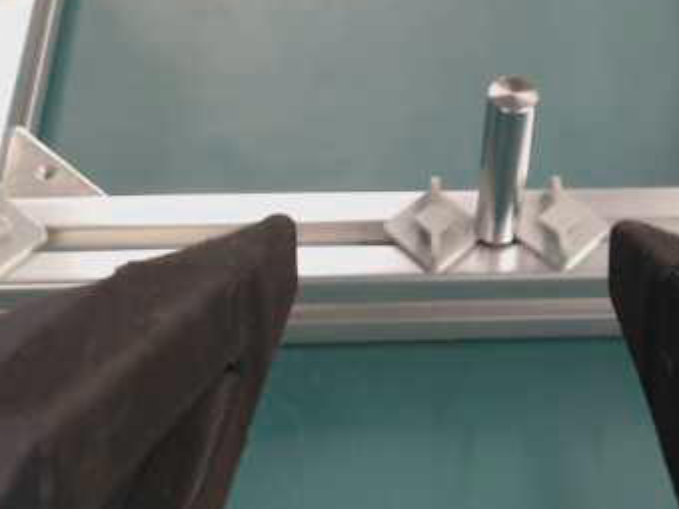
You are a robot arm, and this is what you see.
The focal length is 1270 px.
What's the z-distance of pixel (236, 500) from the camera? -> Roughly 0.326 m from the viewpoint.
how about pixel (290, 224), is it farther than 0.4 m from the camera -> No
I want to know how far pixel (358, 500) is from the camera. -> That's 0.325 m.
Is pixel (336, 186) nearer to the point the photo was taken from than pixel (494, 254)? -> No
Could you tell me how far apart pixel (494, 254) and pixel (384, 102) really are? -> Around 0.093 m, point to point.
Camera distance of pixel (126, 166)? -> 0.395 m or so.
